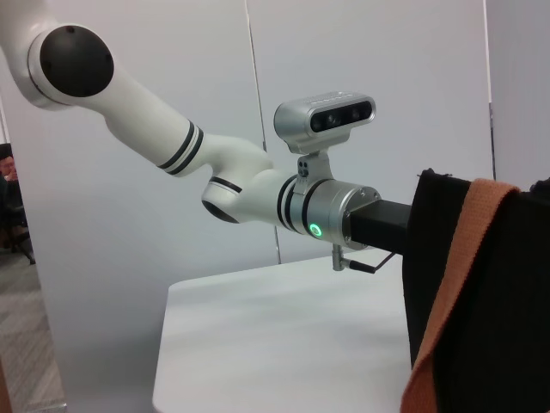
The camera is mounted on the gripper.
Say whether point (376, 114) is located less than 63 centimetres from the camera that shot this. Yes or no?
No
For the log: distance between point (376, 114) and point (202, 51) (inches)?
12.4 inches
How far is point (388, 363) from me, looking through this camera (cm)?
50.5 centimetres
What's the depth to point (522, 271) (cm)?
25.1 centimetres
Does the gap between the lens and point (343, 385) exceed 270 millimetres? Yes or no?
Yes
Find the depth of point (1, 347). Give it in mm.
2250 millimetres
